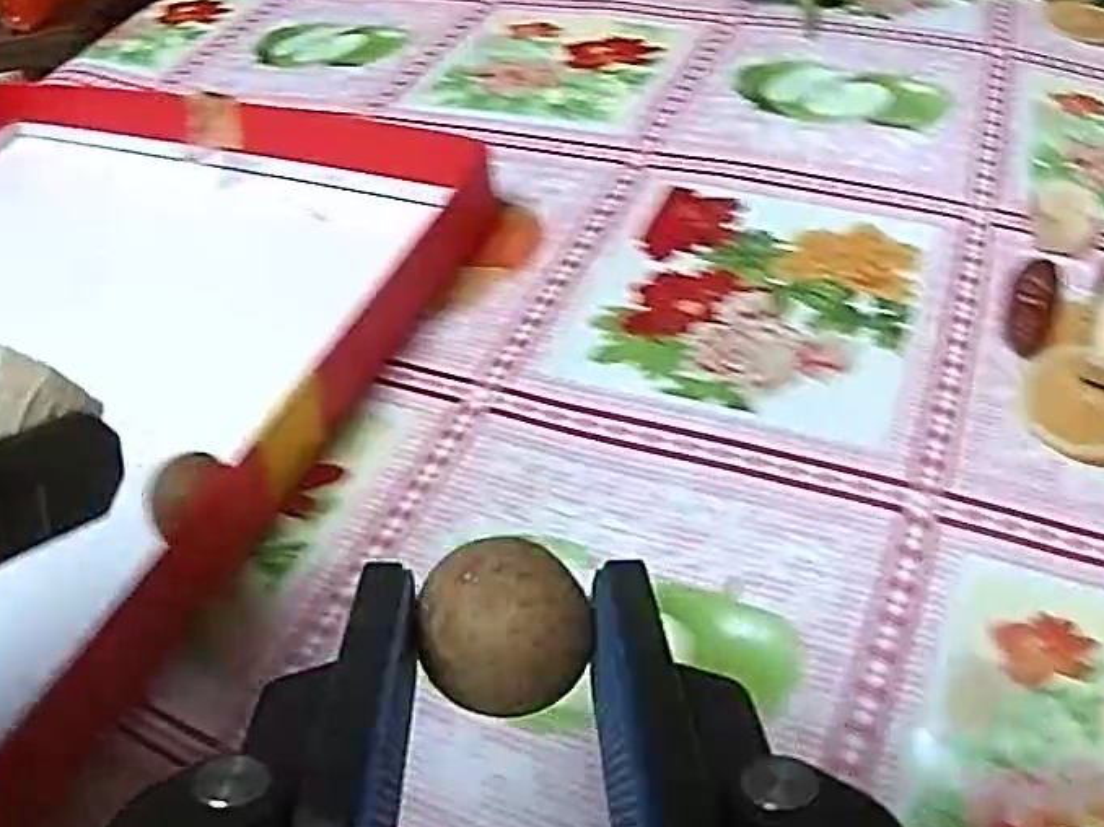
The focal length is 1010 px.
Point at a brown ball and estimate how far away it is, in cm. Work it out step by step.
Location: (502, 617)
Endpoints: (504, 536), (504, 717)
Size in pixels = 717 − 536 = 181 px
True size ≈ 2.1 cm
Distance = focal length × true size ÷ size in pixels = 1010 × 2.1 ÷ 181 = 11.7 cm
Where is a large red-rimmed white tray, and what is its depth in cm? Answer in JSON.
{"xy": [222, 264], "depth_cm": 28.9}
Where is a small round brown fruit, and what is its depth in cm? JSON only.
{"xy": [176, 485], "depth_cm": 20.2}
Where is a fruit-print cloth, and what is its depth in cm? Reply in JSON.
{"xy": [718, 352], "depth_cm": 23.7}
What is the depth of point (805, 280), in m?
0.252
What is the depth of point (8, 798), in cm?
15.4
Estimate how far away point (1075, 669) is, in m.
0.160
